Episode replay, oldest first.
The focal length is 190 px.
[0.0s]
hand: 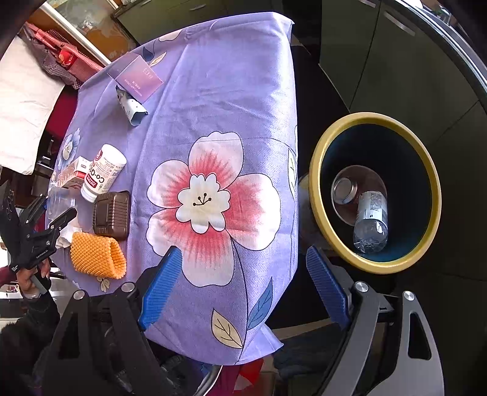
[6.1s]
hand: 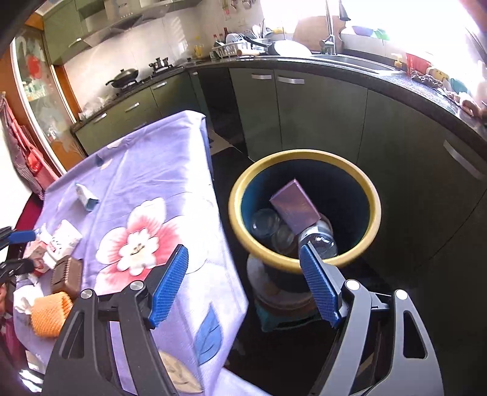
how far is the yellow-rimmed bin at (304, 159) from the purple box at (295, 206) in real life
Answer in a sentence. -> The actual distance between the purple box at (295, 206) and the yellow-rimmed bin at (304, 159) is close to 0.097 m.
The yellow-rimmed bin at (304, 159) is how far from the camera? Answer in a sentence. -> The depth of the yellow-rimmed bin at (304, 159) is 0.324 m.
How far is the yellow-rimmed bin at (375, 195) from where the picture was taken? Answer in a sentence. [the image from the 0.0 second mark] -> Measured from the camera, the yellow-rimmed bin at (375, 195) is 0.256 m away.
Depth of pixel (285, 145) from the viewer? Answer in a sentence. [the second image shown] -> Pixel (285, 145) lies at roughly 0.826 m from the camera.
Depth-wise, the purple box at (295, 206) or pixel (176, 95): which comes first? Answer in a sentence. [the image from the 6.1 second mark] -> From the camera's viewpoint, the closer of the purple box at (295, 206) and pixel (176, 95) is the purple box at (295, 206).
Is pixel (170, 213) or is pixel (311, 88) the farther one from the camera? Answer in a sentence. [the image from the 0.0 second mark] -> When pixel (170, 213) and pixel (311, 88) are compared by camera distance, the farther is pixel (311, 88).
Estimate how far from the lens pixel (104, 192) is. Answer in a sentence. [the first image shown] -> Relative to the camera, pixel (104, 192) sits at a depth of 0.222 m.
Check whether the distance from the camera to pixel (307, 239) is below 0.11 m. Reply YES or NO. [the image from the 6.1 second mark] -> NO.
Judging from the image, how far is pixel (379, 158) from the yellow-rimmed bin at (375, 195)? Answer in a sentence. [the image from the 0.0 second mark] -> The segment joining pixel (379, 158) and the yellow-rimmed bin at (375, 195) has a length of 0.074 m.
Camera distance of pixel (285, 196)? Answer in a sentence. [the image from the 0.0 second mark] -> The camera sees pixel (285, 196) at a depth of 0.194 m.
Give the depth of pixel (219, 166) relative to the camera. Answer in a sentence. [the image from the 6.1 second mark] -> Looking through the camera, pixel (219, 166) is about 1.403 m away.
